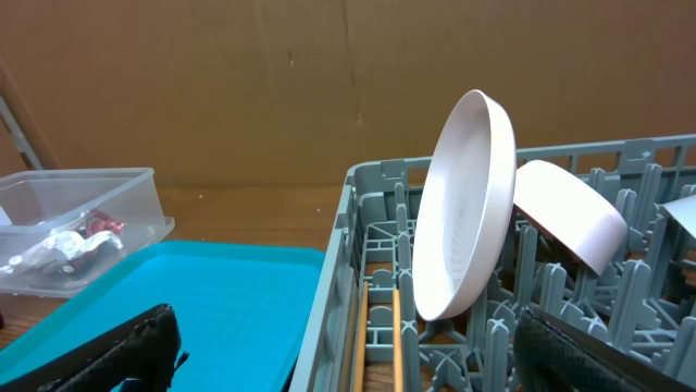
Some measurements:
**Question:** When you look at this picture and think about how far things are from the camera, which would you say is nearer, the chopsticks at (361,338) or the point at (660,37)?
**Answer:** the chopsticks at (361,338)

**Question:** checking depth order, the brown cardboard wall at (273,76) or the point at (583,109) nearer the camera?
**Answer:** the point at (583,109)

**Question:** Camera-to-point at (505,230) range? Use cm.
**Answer:** around 20.7 centimeters

**Question:** Determine whether the point at (82,103) is positioned at a distance of less than 30 centimeters from the camera. (yes/no)
**Answer:** no

**Question:** Report the depth value at the point at (67,130). Use cm.
**Answer:** around 77.6 centimeters

